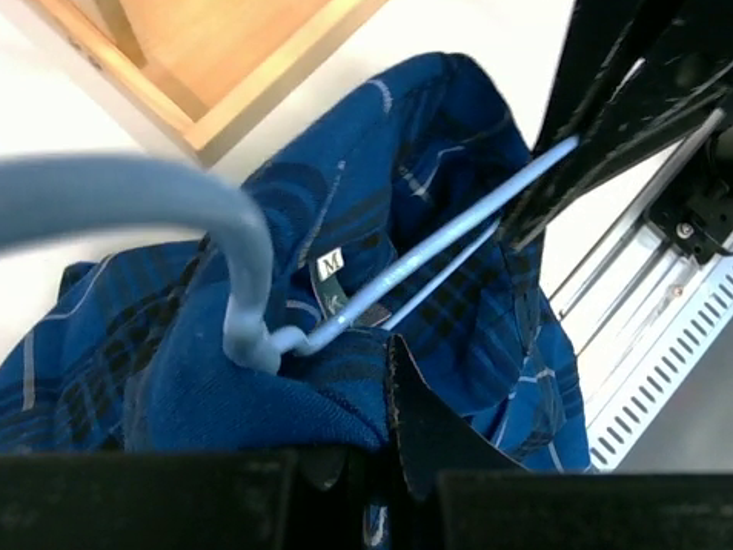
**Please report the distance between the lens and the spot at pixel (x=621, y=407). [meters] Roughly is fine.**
Looks like 0.49 meters.

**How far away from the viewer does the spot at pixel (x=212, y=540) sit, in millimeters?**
Around 32 millimeters.

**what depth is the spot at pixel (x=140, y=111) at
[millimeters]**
Approximately 465 millimeters.

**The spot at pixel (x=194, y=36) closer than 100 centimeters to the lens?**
yes

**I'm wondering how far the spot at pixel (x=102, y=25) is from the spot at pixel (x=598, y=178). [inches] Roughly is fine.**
Roughly 14 inches.

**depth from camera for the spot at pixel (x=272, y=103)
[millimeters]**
About 473 millimeters from the camera.

